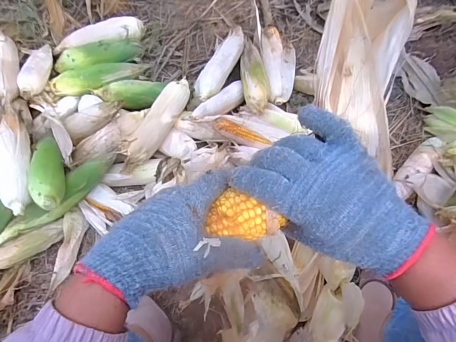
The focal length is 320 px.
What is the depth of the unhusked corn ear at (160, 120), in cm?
77.4
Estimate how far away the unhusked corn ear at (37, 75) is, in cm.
85.7
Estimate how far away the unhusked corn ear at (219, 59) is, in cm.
84.4
